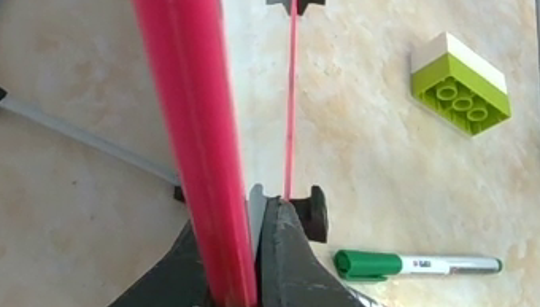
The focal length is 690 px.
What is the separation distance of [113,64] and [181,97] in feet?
0.806

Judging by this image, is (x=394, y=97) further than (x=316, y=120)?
Yes

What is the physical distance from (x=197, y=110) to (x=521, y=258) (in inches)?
17.59

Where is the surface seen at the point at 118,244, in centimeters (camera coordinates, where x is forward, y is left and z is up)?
(26.6, 5.9, -3.5)

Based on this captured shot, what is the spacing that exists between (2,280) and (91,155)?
2.50 inches

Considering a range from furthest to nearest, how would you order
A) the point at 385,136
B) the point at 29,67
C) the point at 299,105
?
the point at 385,136
the point at 299,105
the point at 29,67

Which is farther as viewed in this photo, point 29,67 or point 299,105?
point 299,105

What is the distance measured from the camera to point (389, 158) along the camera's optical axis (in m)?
0.414

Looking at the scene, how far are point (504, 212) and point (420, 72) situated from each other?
0.112 m

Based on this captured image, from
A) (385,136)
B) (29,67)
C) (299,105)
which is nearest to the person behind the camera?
(29,67)

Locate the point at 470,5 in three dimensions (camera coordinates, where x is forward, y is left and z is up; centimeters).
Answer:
(58.5, -17.0, 12.6)

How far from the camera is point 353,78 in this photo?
422 millimetres

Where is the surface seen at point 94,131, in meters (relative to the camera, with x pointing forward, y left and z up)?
(0.279, 0.072, 0.009)

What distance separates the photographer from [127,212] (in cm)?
27.5

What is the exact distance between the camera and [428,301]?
380 millimetres

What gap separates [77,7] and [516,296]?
0.323 m

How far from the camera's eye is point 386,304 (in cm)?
35.6

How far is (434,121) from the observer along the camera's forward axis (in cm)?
46.6

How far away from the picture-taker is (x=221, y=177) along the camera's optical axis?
7.4cm

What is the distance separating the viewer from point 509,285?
0.443m

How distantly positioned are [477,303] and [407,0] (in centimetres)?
22.6

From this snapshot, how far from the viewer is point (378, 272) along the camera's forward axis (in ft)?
1.153
